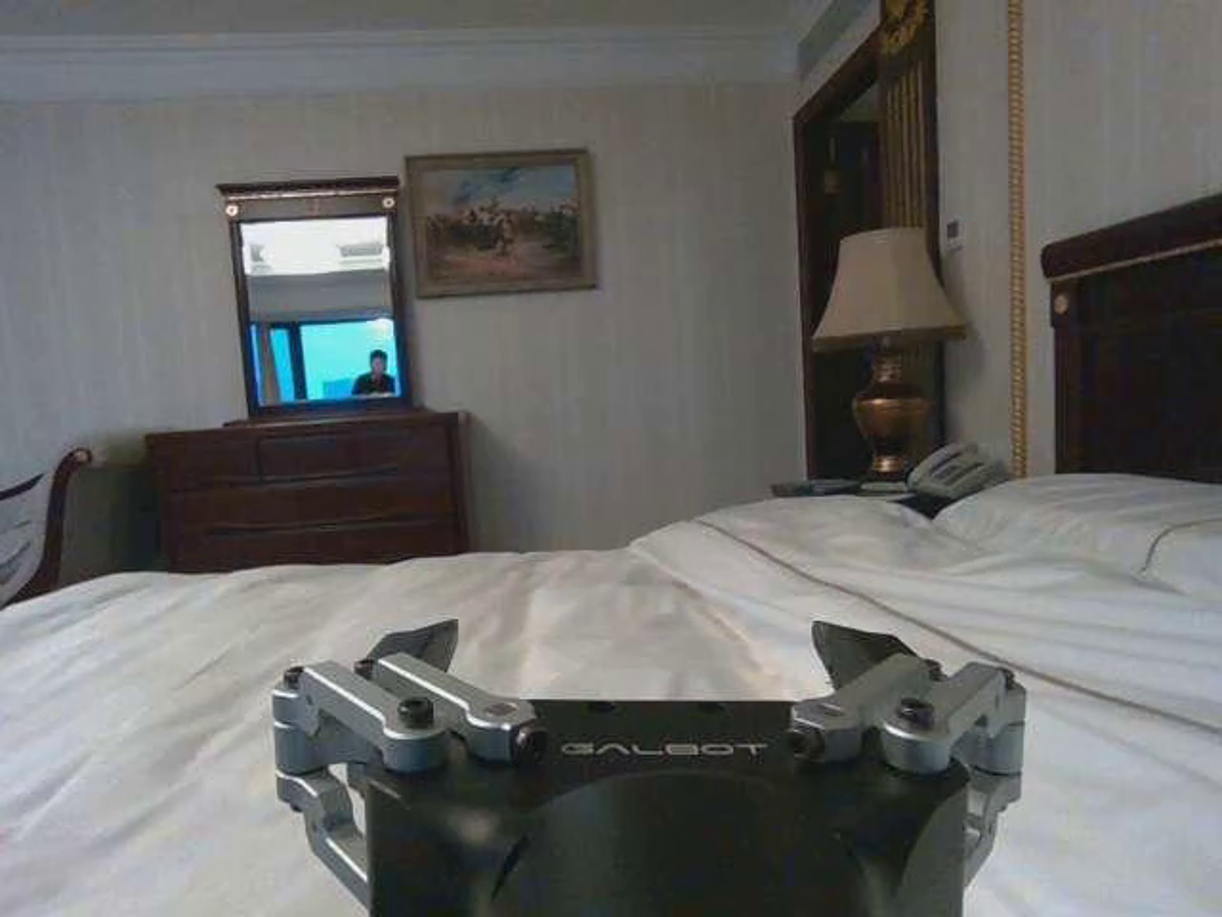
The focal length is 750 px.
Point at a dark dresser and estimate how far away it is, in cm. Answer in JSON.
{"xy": [363, 488], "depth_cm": 282.9}
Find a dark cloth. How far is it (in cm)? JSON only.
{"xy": [367, 386], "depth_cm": 324.9}
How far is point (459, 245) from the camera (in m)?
3.260
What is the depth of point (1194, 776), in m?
0.357
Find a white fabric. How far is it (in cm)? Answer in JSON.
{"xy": [138, 677], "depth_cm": 83.5}
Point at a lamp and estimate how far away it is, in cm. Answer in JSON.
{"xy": [888, 304], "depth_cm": 203.2}
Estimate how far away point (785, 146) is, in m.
3.380
